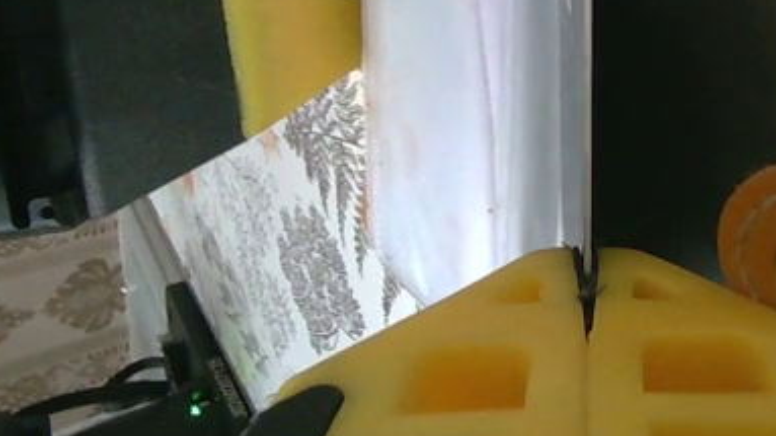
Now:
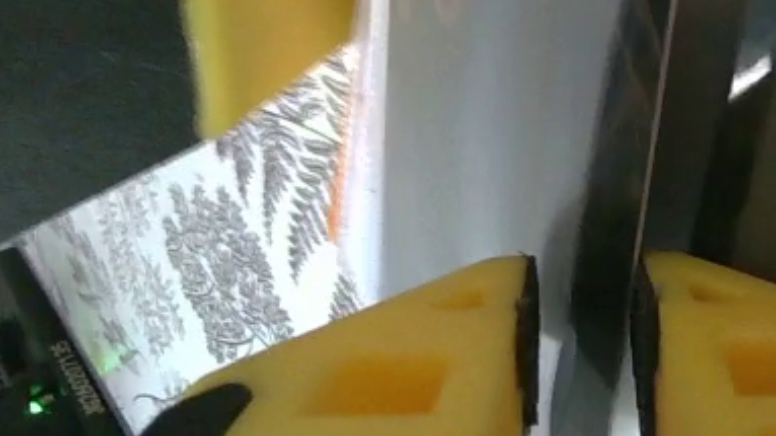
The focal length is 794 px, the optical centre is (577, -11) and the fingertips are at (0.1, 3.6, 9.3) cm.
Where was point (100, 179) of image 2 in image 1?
[175, 164]
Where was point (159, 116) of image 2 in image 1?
[215, 120]
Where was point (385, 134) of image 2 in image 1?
[385, 134]
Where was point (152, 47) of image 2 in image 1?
[209, 73]
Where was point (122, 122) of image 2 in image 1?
[191, 125]
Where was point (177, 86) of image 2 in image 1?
[227, 99]
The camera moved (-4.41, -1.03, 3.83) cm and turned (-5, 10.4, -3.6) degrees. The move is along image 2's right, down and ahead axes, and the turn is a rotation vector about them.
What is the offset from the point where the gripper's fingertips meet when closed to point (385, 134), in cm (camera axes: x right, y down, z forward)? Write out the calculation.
In image 1: (385, 134)
Lens distortion: small
Without the rotation = (385, 134) rotated by (5, -10.4, 3.6) degrees = (220, 53)
Disparity in x = 220 − 385 = -165 px
Pixels from centre = 220 − 577 = -357 px
Depth = (focal length × move right − pixels from centre × move ahead) / disparity = (794 × (-4.41) − (-357) × 3.83) / (-165) = (-3501.54 − (-1367.31)) / (-165) = -2134.23 / (-165) = 12.9 cm
Right of the camera = (x − centre x) × depth / focal length = (385 − 577) × 12.9 / 794 = -3.1 cm
Down from the camera = (y − centre y) × depth / focal length = (134 − (-11)) × 12.9 / 794 = 2.4 cm
Offset = (right, down, depth) − fingertips = (-3.1, 2.4, 12.9) − (0.1, 3.6, 9.3) = (-3.2, -1.2, 3.6) cm
Between the fingers? no
